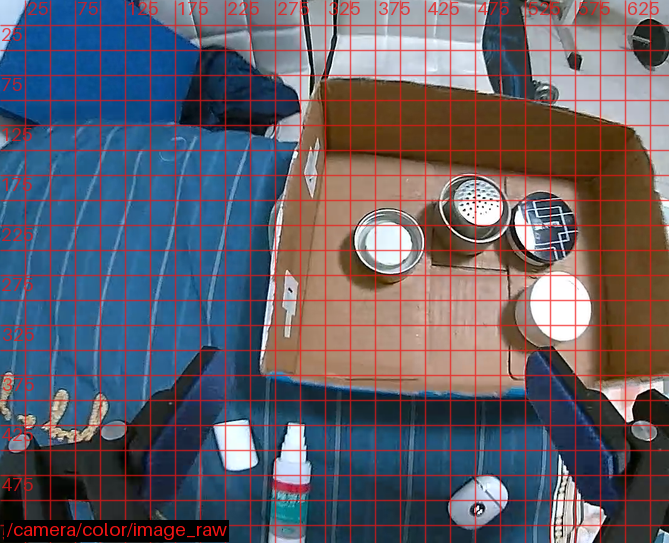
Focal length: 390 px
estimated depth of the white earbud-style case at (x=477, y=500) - 28.0 centimetres
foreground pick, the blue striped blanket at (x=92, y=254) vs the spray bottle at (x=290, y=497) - The spray bottle
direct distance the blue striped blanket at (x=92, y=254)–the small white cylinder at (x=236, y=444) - 25.5 centimetres
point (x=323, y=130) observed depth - 35.7 centimetres
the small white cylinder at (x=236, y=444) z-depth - 30.4 centimetres
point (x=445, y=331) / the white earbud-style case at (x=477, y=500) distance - 16.4 centimetres
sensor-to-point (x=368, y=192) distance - 38.3 centimetres
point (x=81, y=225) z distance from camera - 37.5 centimetres
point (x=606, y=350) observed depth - 32.0 centimetres
